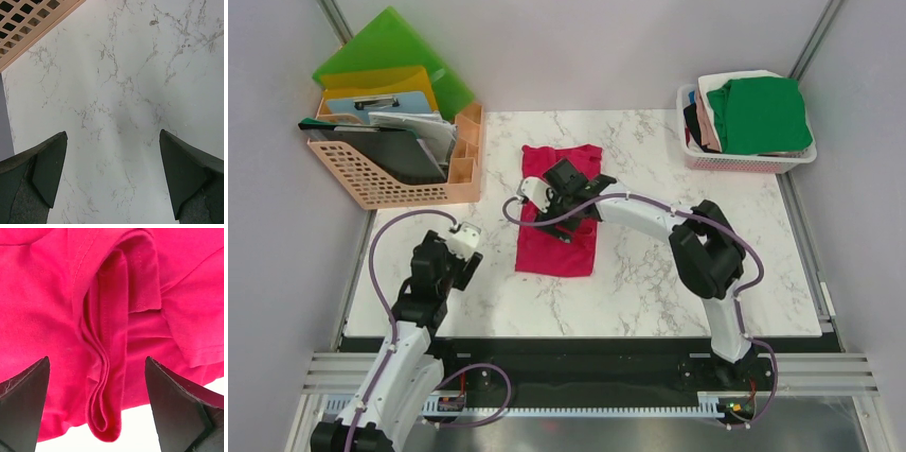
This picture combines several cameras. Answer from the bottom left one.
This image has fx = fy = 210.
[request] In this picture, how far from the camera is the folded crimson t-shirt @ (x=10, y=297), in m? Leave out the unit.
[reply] 0.142
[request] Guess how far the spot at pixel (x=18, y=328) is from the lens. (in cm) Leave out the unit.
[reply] 15.2
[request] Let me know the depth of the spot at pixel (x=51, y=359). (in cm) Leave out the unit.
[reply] 17.1
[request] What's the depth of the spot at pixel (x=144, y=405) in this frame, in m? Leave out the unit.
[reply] 0.221
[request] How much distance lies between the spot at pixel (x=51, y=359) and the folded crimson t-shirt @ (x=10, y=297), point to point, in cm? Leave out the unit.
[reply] 5.9
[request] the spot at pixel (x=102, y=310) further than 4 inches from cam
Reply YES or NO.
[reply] YES
